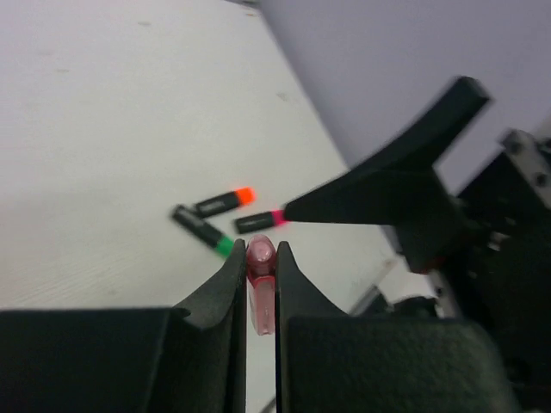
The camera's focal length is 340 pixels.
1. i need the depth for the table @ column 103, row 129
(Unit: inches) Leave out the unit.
16.6
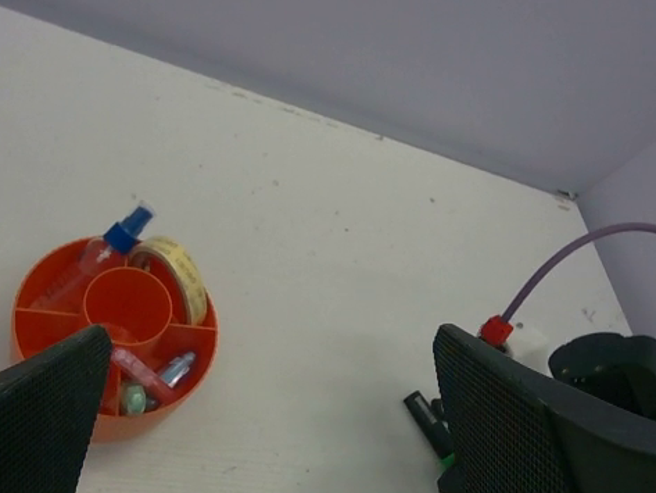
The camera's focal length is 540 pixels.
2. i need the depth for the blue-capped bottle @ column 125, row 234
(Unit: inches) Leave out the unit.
15.9
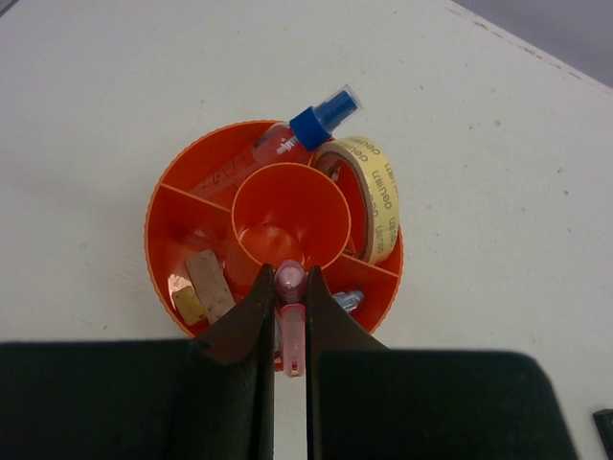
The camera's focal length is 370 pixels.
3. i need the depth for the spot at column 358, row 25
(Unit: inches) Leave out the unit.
16.5
